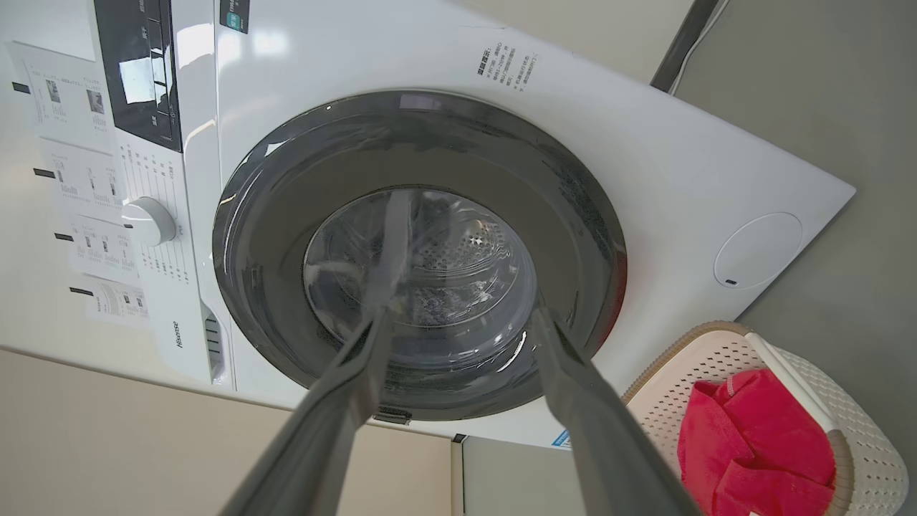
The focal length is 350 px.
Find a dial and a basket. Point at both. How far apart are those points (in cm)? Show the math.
Dial: at (150, 221), depth ~ 36.7 cm
Basket: at (716, 359), depth ~ 41.8 cm
Offset in the image plane ~ 66.0 cm
Depth offset = 41.8 - 36.7 = 5.1 cm
Straight-line distance = sqrt(offset in the image plane**2 + depth offset**2) = sqrt(66.0**2 + 5.1**2) = 66.2 cm
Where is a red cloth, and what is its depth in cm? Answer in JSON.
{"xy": [760, 444], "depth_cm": 37.4}
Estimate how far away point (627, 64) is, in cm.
62.6
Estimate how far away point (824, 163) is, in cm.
40.1
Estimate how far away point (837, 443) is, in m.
0.259
